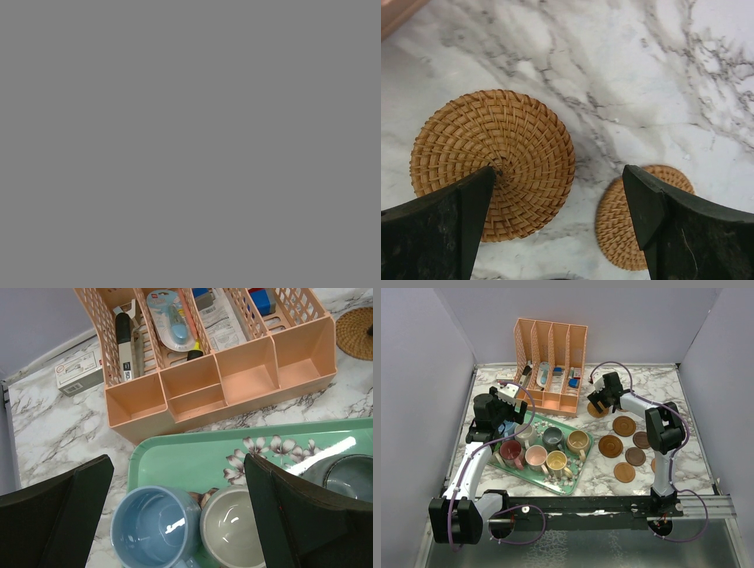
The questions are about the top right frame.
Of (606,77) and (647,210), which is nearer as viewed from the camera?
(647,210)

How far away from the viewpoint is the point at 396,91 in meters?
0.136

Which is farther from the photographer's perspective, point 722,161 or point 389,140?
point 722,161

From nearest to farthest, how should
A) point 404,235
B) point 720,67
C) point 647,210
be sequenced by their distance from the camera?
point 404,235 < point 647,210 < point 720,67

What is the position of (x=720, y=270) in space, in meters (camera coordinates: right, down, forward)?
(0.041, 0.035, 0.062)

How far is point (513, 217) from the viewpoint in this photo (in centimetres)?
16.0

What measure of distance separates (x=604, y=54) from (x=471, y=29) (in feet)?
0.296

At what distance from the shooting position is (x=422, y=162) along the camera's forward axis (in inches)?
5.52

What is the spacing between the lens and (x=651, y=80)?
0.181m

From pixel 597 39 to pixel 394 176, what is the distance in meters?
0.163

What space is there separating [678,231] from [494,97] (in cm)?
12.3

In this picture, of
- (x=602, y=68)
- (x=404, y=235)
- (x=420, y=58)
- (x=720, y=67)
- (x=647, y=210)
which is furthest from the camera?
(x=720, y=67)

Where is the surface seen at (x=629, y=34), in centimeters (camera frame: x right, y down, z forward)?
(4.5, -7.9, 17.0)

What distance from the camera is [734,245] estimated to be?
0.055 meters

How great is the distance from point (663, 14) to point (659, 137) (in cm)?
9.6

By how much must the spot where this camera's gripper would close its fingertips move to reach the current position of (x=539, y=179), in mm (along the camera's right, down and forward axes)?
(-13, 9, 10)

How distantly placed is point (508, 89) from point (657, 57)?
0.386ft

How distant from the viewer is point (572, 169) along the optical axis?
0.542 ft

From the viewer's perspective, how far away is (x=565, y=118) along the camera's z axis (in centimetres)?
16.7

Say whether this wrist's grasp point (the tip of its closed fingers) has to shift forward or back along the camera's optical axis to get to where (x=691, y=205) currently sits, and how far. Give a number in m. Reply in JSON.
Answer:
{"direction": "back", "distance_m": 0.069}

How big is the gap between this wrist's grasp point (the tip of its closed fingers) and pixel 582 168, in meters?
0.034

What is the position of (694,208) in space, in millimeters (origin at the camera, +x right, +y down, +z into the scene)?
(43, 23, 77)

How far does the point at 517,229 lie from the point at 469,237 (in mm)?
55

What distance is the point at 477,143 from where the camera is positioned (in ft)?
0.483

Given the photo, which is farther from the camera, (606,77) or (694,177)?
(694,177)

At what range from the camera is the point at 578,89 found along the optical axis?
0.166 metres

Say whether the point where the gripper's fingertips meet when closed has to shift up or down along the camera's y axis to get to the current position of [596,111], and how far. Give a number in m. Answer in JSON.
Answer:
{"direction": "up", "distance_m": 0.041}
